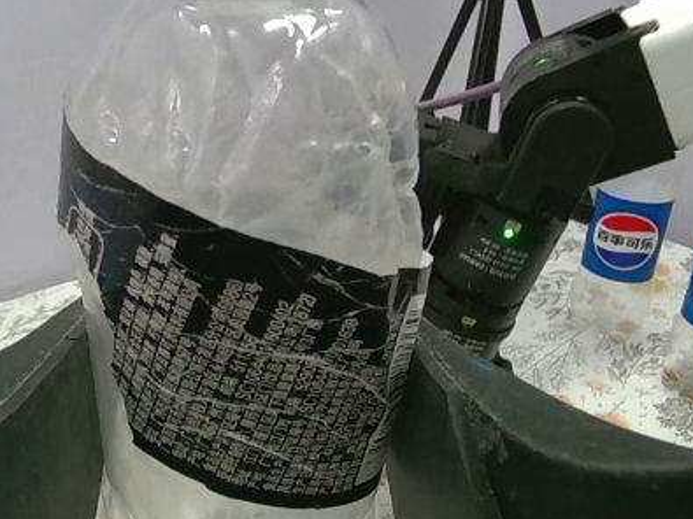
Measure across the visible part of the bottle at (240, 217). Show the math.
Real size ≈ 5.3 cm
Edge pixels: (58, 217), (420, 217)
Apparent size = 420 - 58 = 362 px
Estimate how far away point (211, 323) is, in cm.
9.0
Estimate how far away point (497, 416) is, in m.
0.081
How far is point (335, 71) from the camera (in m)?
0.089
